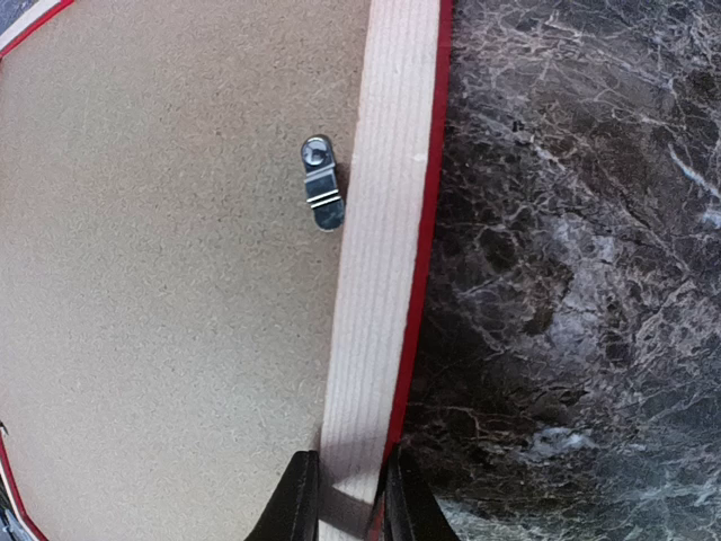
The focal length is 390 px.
* **the small metal turn clip maximum length:** 2.3 centimetres
* **the small metal turn clip depth estimate:** 8.9 centimetres
